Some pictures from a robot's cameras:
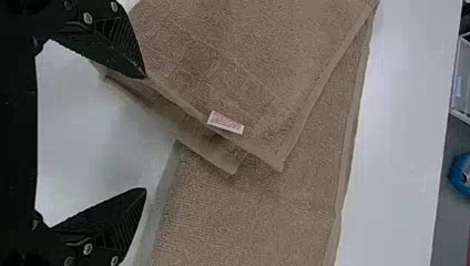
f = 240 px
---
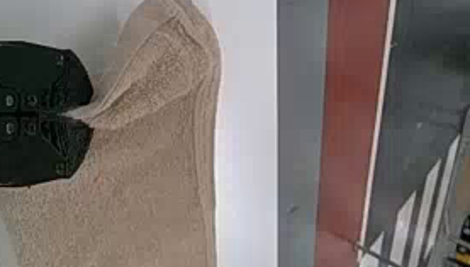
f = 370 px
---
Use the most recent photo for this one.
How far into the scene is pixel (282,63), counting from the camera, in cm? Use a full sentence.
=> The distance from the camera to pixel (282,63) comes out to 178.7 cm.
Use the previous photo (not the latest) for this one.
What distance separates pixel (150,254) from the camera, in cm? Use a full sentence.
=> The distance from the camera to pixel (150,254) is 18.0 cm.
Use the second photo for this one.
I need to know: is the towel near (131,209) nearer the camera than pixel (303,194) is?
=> yes
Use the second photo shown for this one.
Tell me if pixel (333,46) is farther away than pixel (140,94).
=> yes
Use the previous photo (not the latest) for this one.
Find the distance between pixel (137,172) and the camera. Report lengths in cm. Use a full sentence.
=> Relative to the camera, pixel (137,172) sits at a depth of 18.9 cm.
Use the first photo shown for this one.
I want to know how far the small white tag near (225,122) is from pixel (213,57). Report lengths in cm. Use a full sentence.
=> The small white tag near (225,122) and pixel (213,57) are 5.9 cm apart.
